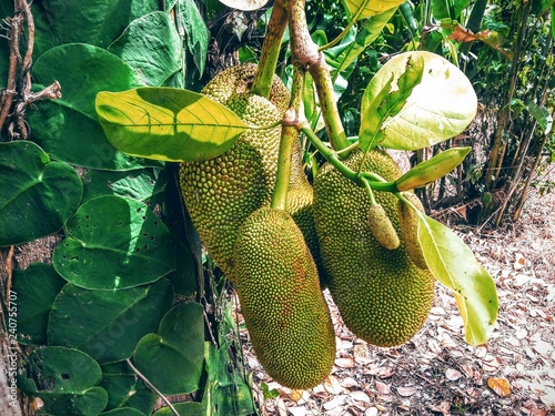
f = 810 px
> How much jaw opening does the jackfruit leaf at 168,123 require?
8.4 cm.
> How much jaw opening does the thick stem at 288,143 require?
1.8 cm.
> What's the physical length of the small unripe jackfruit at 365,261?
24.0 cm.
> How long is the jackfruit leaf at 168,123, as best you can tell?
17.2 cm.
